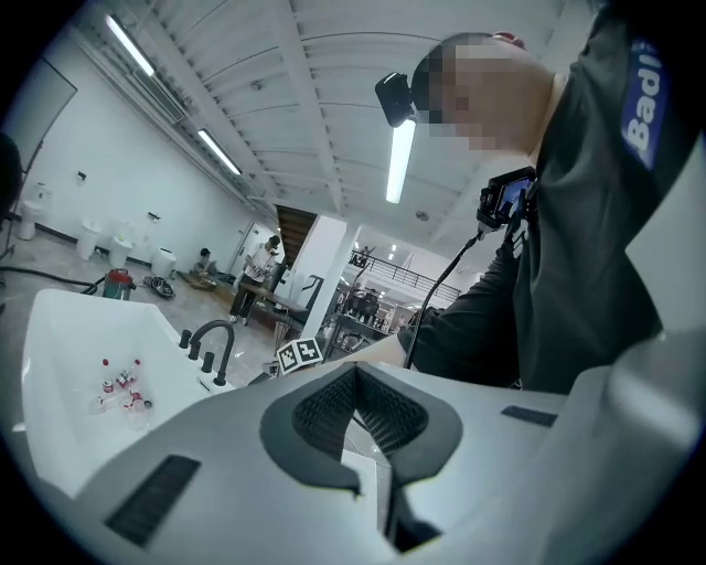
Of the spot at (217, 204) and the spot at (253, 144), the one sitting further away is the spot at (217, 204).
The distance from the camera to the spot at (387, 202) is 9.2 feet.
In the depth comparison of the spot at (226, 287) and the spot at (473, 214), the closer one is the spot at (473, 214).
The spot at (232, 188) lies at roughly 11.4 feet from the camera.
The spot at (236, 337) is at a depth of 7.0 feet.
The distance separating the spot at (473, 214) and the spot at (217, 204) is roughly 19.5 feet.
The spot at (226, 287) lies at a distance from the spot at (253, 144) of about 10.5 feet.
